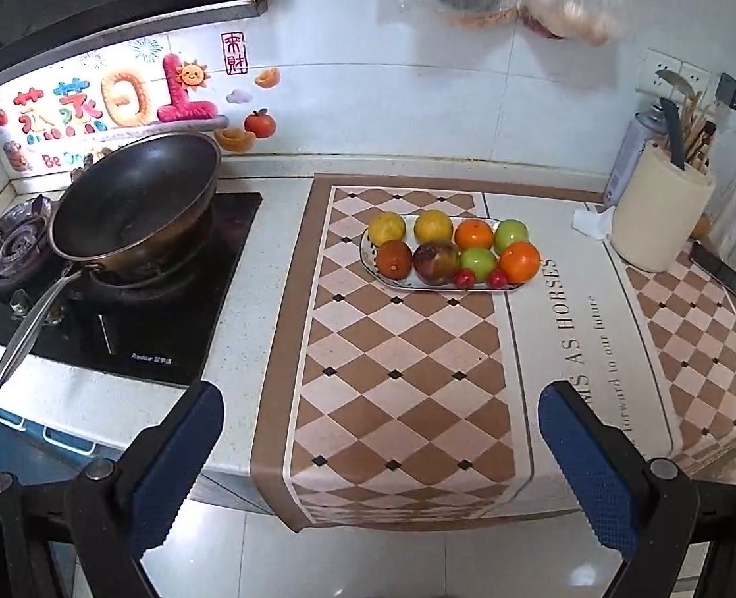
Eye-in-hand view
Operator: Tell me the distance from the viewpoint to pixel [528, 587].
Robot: Pixel [528, 587] is at a depth of 90.1 centimetres.
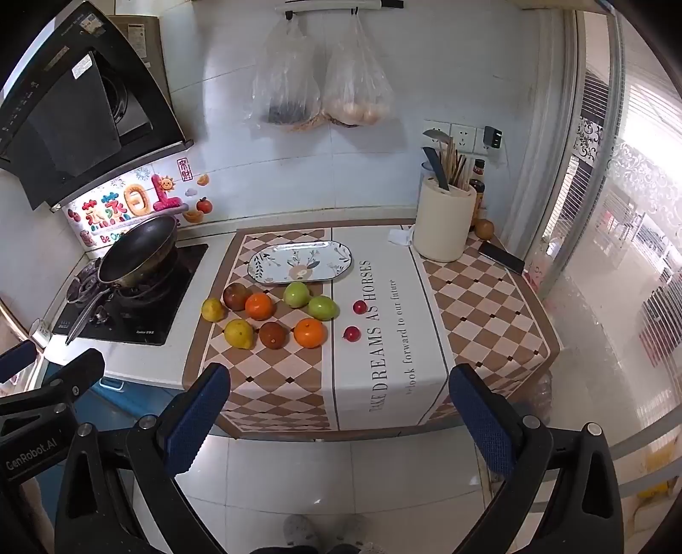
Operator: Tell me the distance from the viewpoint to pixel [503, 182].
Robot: Pixel [503, 182] is at a depth of 73.2 centimetres.
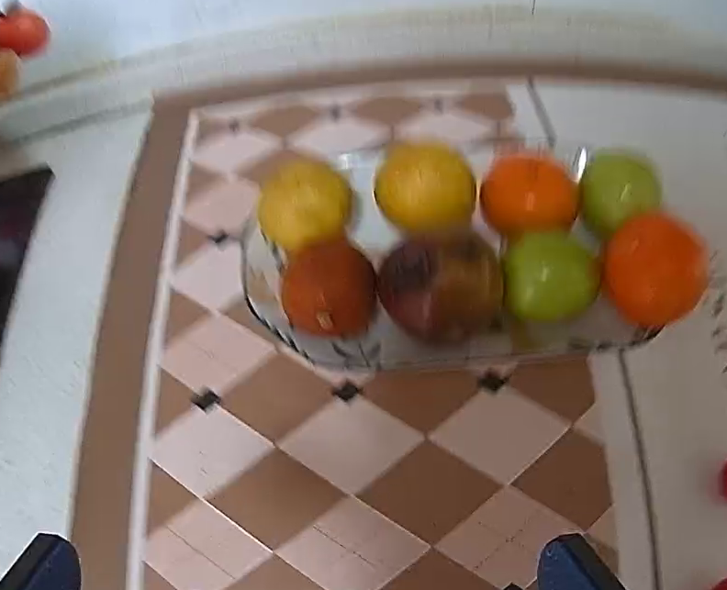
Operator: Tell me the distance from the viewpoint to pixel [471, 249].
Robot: Pixel [471, 249] is at a depth of 27.2 centimetres.
